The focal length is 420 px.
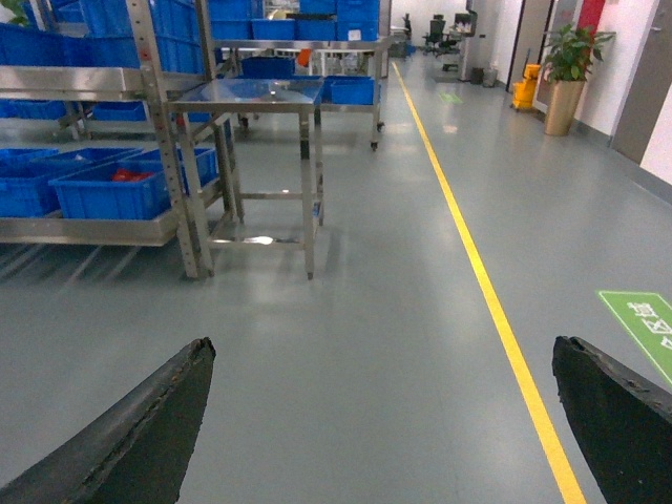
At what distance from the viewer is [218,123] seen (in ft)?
6.683

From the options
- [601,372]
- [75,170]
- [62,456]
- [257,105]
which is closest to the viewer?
[62,456]

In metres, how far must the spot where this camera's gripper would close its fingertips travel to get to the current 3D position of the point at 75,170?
2.168

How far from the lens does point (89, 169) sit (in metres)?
1.843

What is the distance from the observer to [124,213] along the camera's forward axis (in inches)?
65.47

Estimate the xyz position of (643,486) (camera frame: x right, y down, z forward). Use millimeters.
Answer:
(54, 40, 76)

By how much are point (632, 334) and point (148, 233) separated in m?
1.958

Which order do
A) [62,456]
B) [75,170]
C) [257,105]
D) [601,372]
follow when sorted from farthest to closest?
[75,170] → [257,105] → [601,372] → [62,456]

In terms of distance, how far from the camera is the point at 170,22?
1819 mm

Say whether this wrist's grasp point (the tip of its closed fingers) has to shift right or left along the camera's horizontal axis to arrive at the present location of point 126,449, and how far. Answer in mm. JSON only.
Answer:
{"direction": "left", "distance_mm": 44}

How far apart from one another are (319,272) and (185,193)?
27.47 inches

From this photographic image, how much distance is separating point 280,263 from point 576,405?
6.744ft

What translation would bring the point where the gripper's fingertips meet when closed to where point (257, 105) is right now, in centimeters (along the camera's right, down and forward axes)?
(-32.9, -61.0, 147.1)

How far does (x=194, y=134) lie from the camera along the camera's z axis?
1.759 m

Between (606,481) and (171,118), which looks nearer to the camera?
(606,481)

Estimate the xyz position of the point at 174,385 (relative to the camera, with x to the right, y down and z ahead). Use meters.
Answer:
(-0.032, 0.024, 0.081)

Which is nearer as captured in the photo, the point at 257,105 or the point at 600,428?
the point at 600,428

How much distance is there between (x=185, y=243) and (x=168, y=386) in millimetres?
1901

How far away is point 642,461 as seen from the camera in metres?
0.076

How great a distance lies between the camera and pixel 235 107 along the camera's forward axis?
158.0 centimetres

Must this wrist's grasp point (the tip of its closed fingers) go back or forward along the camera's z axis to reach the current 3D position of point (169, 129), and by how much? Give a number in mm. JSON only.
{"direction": "forward", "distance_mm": 1506}

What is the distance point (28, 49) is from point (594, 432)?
7.154 feet

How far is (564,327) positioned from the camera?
169.2 centimetres

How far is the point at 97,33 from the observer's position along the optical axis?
1763 mm

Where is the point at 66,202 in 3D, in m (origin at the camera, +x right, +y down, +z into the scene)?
(-1.086, -0.238, 1.649)

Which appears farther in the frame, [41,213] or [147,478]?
[41,213]

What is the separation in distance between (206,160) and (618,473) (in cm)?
246.0
